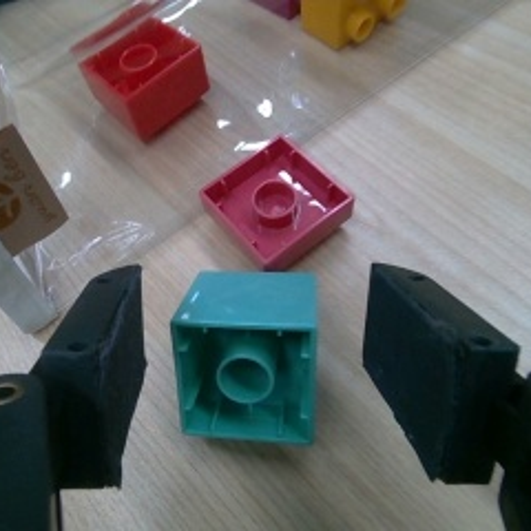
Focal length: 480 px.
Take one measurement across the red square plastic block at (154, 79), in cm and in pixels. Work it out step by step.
True size ≈ 3.4 cm
Edge pixels: (122, 37), (180, 114)
Size in pixels = sqrt((180 - 122)^2 + (114 - 37)^2) = 96 px
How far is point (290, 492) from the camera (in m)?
0.114
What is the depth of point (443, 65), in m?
0.162
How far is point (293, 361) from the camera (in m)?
0.110
